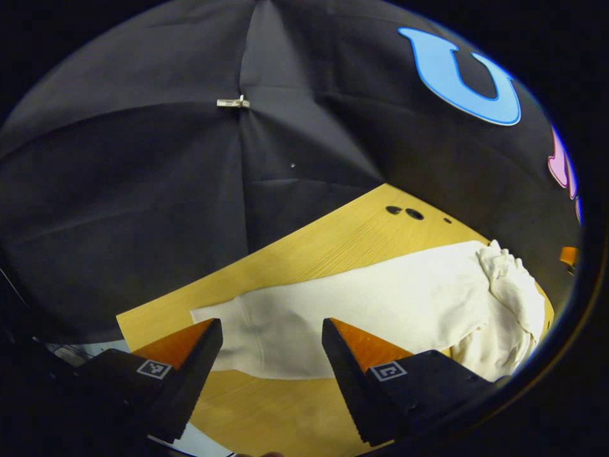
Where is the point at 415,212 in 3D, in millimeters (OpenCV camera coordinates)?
(302, -51, 489)

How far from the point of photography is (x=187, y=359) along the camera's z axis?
72 millimetres

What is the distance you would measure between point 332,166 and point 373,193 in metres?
0.161

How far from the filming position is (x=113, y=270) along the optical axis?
0.421 m

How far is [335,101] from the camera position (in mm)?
491

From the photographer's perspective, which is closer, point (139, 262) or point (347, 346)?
point (347, 346)

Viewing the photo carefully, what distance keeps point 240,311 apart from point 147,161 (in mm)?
494

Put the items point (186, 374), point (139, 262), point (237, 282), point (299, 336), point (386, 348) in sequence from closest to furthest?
point (186, 374) → point (386, 348) → point (299, 336) → point (237, 282) → point (139, 262)

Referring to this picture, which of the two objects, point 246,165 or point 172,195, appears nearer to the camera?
point 172,195

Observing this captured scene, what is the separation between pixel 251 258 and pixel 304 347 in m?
0.161

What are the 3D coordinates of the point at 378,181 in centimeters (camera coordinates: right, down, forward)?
(24.2, -16.9, 61.2)

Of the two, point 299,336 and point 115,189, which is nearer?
point 299,336

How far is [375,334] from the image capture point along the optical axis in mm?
199

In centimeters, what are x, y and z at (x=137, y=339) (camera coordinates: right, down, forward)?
(-17.6, 14.0, 13.3)

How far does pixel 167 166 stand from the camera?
0.432 m

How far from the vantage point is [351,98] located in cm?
45.7

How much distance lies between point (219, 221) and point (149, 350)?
22.13 inches

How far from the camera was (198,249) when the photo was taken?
59.0 cm

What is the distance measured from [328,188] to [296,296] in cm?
48.8

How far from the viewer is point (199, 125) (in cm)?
42.9

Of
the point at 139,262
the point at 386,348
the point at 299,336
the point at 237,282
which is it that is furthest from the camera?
the point at 139,262

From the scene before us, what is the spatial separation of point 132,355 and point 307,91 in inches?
27.90

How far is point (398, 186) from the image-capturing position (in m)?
0.585
